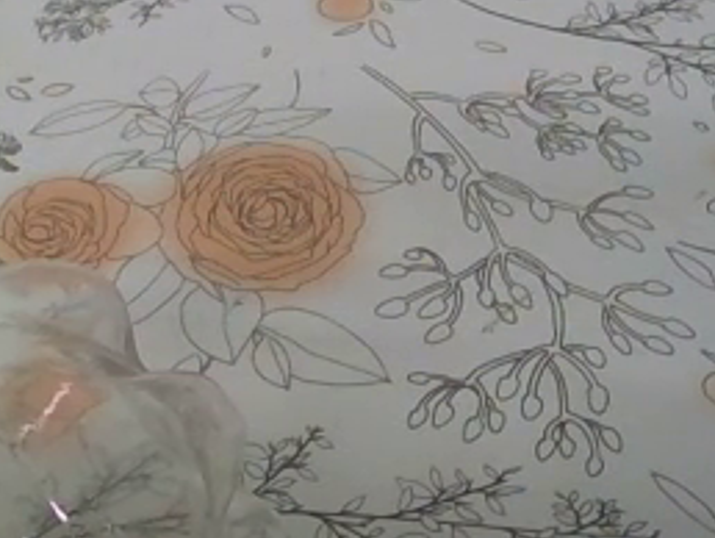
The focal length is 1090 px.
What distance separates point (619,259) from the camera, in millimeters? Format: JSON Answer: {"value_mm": 211}
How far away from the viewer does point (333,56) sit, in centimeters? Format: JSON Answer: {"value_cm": 24.4}
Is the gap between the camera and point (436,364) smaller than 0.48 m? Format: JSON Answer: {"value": true}
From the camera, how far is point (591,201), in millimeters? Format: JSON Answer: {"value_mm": 219}
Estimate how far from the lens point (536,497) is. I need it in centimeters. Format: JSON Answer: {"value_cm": 18.2}
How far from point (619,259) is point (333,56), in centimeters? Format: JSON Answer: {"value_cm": 7.8}
